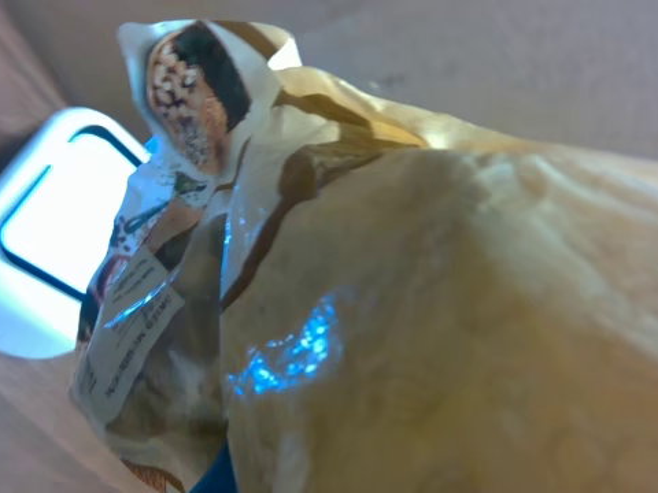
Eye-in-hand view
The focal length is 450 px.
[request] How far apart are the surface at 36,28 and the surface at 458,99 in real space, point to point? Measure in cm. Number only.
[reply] 29
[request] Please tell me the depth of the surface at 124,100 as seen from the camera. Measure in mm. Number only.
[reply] 309
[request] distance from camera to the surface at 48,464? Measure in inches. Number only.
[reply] 10
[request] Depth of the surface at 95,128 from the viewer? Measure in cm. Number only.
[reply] 23
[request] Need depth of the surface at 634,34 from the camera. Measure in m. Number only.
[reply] 0.22
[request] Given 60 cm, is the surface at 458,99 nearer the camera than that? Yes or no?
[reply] yes
